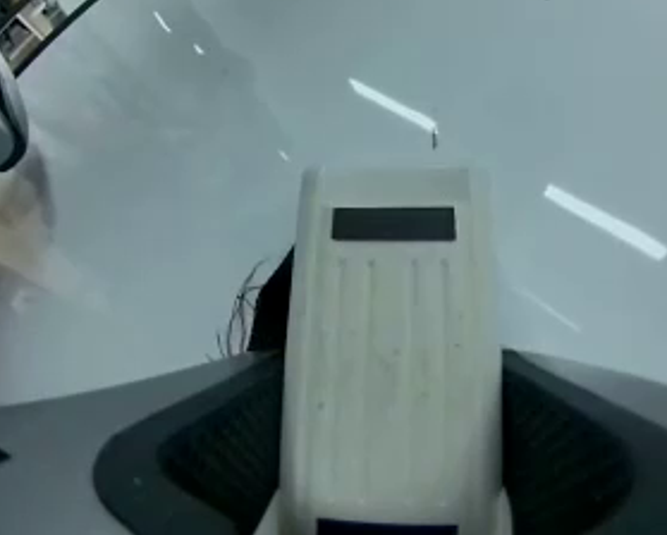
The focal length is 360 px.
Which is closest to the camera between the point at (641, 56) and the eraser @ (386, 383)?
The eraser @ (386, 383) is nearer the lens.
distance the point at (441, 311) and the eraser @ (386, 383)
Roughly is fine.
Looks like 2 centimetres.
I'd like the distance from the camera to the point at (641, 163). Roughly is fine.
Roughly 11 centimetres from the viewpoint.
